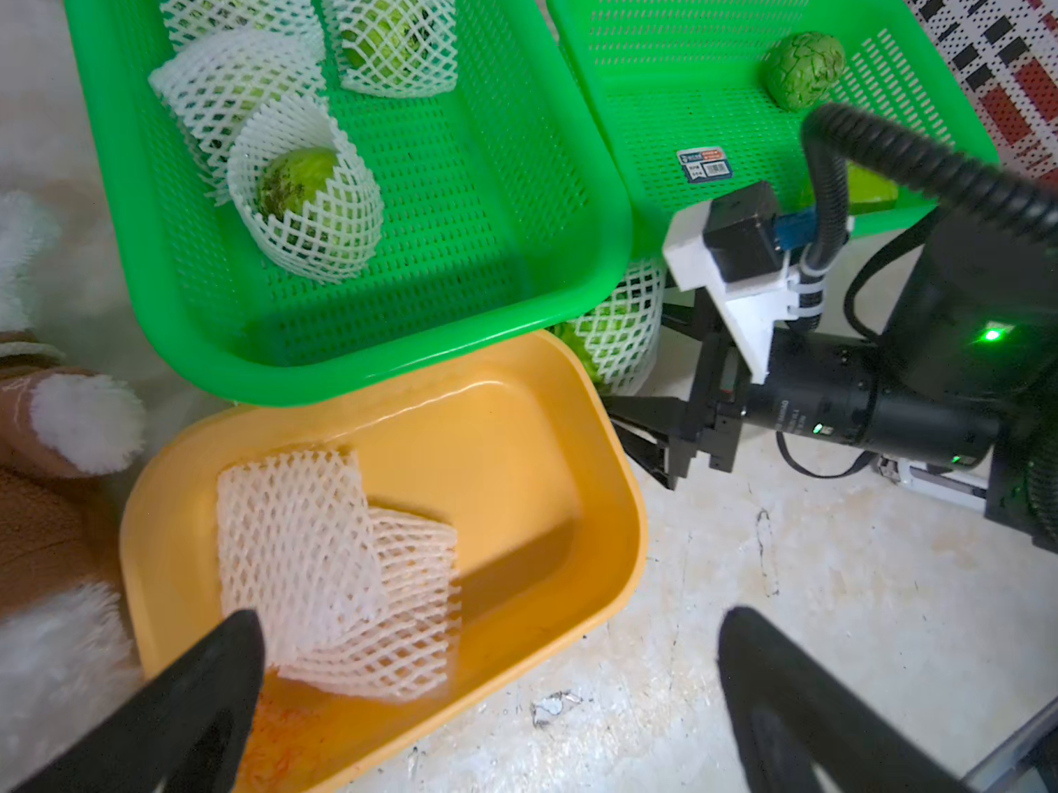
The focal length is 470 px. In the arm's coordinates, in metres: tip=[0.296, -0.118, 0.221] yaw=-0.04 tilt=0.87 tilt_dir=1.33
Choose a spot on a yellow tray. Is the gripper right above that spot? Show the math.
Yellow tray: at (633, 506)
Spot straight below the gripper: (416, 596)
Gap right in the image ≈ 0.117 m
Gap up in the image ≈ 0.043 m
Image right, in the arm's axes = (cos(yaw), sin(yaw)) = (cos(-0.04), sin(-0.04)) = (0.999, -0.040)
Image up, in the arm's axes = (-sin(yaw), cos(yaw)) = (0.040, 0.999)
Move = gap right × image right + gap up × image up = 0.117 × (0.999, -0.040) + 0.043 × (0.040, 0.999) = (0.119, 0.038) m
Target = tip + move = (0.296, -0.118) + (0.119, 0.038) = (0.415, -0.080) m
Length of the move = √(0.119² + 0.038²) = 0.125 m
Lined up (within 0.02 m)? 0.125 ≥ 0.02, so no
